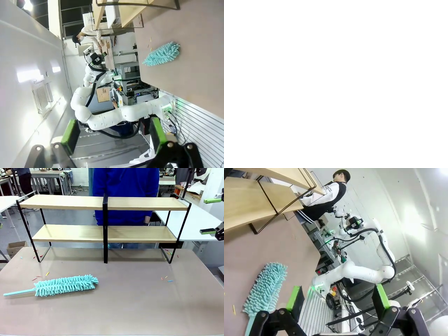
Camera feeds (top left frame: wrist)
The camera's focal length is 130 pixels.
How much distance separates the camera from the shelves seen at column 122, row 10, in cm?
Along the camera's viewing axis, the shelves seen at column 122, row 10 is 70.6 cm out.
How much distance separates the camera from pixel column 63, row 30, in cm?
Along the camera's viewing axis, pixel column 63, row 30 is 564.8 cm out.
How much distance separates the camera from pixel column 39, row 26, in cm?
Along the camera's viewing axis, pixel column 39, row 26 is 317.7 cm out.
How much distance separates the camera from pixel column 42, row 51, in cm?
Along the camera's viewing axis, pixel column 42, row 51 is 341.2 cm out.
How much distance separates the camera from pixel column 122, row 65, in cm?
Along the camera's viewing axis, pixel column 122, row 65 is 239.8 cm out.
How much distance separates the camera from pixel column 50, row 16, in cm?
Along the camera's viewing axis, pixel column 50, row 16 is 490.5 cm out.
